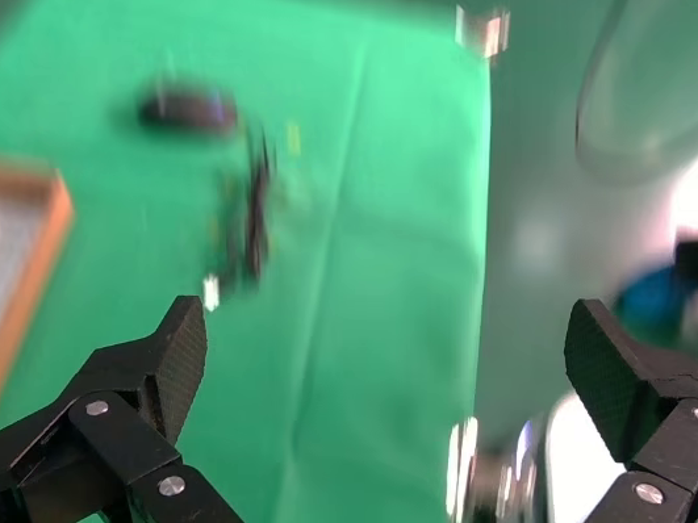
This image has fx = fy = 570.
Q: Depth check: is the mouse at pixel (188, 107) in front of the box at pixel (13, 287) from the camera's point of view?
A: No
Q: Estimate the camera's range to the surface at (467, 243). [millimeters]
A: 618 mm
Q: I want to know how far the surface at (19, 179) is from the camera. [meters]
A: 0.534 m
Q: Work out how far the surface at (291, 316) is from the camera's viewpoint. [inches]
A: 21.4 in
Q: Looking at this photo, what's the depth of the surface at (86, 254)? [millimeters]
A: 547 mm
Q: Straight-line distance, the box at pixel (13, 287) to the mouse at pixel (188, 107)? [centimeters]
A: 28.3 cm
